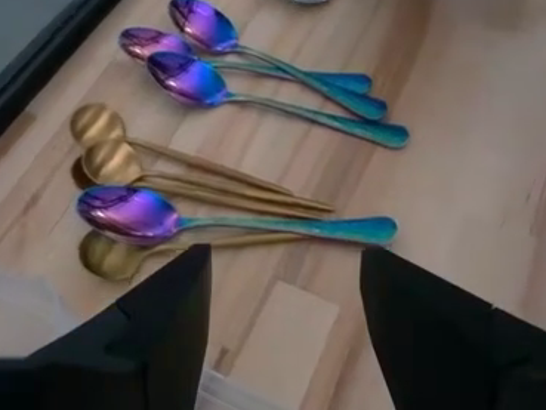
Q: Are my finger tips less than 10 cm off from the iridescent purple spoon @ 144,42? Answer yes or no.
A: no
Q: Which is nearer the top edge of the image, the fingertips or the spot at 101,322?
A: the fingertips
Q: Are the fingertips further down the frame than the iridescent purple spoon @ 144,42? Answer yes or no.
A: yes
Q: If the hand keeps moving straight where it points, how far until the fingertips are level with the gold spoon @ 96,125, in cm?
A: 25.5 cm
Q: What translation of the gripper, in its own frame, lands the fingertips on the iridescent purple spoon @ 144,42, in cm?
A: 9.6 cm left, then 3.5 cm up, then 30.3 cm forward
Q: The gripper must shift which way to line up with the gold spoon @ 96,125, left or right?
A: left
